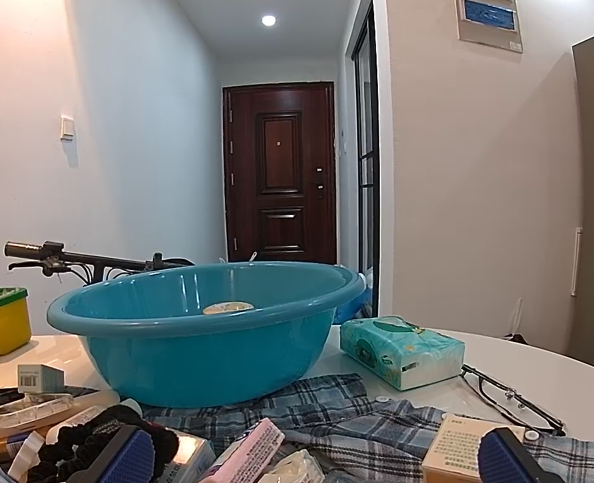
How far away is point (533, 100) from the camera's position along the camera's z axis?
1.434 m

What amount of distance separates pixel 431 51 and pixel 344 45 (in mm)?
2033

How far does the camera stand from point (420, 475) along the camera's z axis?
0.213 meters

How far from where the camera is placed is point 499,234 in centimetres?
151.2

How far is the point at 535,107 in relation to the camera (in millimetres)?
1437

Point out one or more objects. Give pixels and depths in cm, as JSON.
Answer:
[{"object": "orange box", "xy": [453, 475], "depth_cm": 16.0}, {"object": "blue plastic basin", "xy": [201, 337], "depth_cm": 27.5}]

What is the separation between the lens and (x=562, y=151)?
145.3 cm

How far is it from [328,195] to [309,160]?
43.6 cm

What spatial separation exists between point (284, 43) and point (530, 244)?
3004 mm

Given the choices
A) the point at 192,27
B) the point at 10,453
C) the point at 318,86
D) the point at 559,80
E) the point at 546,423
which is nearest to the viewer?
the point at 10,453

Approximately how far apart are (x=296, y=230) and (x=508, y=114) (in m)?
2.963

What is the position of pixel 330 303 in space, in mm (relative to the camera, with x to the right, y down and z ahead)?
(27, 51, 313)

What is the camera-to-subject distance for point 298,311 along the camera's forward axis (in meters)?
0.288

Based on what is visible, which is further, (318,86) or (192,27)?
(318,86)

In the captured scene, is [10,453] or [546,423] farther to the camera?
[546,423]

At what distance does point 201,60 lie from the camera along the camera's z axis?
10.333 feet

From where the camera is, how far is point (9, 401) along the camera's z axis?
265 mm

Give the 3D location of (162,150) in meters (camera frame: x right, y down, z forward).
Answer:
(-0.847, -0.603, 2.342)
